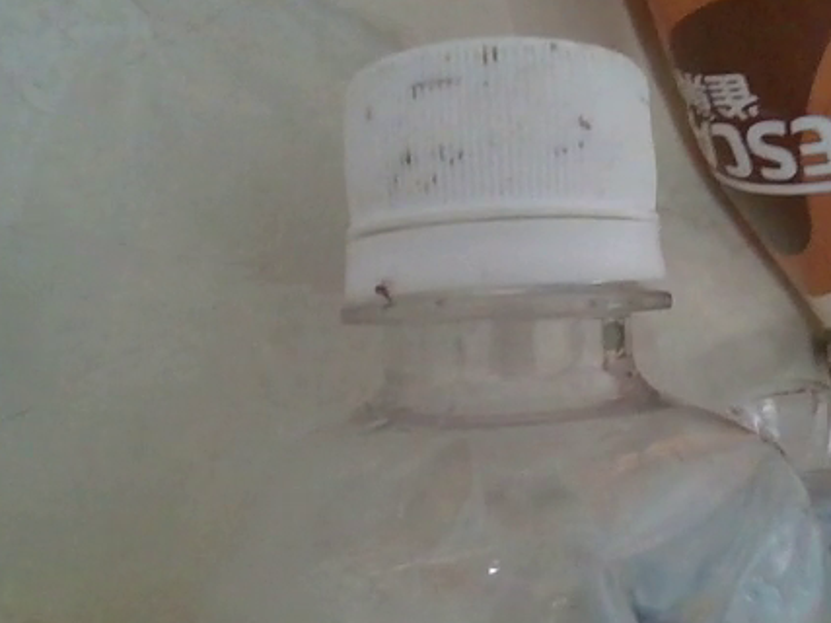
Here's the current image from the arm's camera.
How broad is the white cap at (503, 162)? Maybe 3.1 cm.
